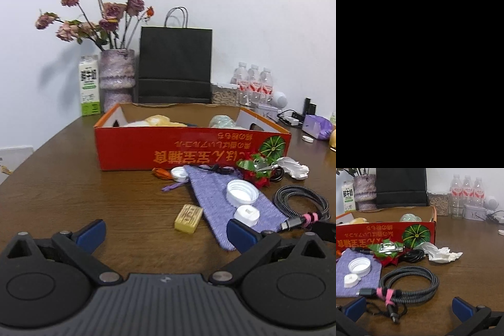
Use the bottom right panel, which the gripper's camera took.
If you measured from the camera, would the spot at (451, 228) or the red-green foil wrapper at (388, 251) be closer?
The red-green foil wrapper at (388, 251).
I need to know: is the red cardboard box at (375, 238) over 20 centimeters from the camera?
Yep.
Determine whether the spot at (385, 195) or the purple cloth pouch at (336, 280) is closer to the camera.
The purple cloth pouch at (336, 280).
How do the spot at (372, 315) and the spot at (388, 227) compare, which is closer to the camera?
The spot at (372, 315).
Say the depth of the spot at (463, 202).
64.8 centimeters.
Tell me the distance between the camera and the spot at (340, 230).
29.4 centimeters.
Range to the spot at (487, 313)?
7.7 centimeters.
